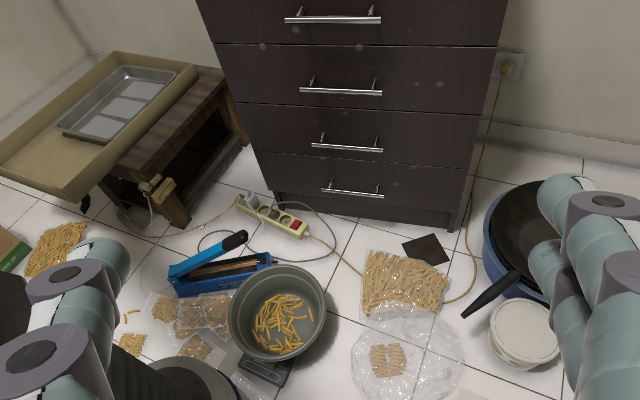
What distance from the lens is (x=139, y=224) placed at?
4.428ft

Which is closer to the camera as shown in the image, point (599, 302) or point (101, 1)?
point (599, 302)

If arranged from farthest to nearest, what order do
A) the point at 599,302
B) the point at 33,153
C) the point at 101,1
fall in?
1. the point at 101,1
2. the point at 33,153
3. the point at 599,302

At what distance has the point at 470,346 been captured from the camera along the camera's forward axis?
0.955 m

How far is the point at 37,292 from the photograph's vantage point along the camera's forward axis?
0.098m

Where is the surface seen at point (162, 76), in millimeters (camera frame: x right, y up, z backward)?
(-522, 409, -1285)

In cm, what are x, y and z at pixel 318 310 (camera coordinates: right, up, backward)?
(-0.4, -28.3, -99.2)

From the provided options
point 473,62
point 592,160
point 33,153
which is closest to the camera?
point 473,62

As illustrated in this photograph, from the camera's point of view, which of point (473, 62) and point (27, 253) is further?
point (27, 253)

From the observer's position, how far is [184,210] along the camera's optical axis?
128.0 centimetres

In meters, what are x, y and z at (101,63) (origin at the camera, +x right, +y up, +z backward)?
(-0.757, 0.473, -1.345)

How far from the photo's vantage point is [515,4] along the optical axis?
100.4 centimetres

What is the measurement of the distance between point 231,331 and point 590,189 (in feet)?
3.018

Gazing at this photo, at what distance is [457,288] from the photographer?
3.443 feet

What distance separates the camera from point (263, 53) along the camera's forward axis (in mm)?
795

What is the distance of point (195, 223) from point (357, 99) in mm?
761

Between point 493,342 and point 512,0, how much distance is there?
856mm

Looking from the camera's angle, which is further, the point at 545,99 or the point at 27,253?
the point at 27,253

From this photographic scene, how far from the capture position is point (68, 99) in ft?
4.178

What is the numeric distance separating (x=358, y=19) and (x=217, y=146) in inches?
36.58

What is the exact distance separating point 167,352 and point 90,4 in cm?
155.1

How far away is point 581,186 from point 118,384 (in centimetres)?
48.1

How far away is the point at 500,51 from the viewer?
110.5 cm
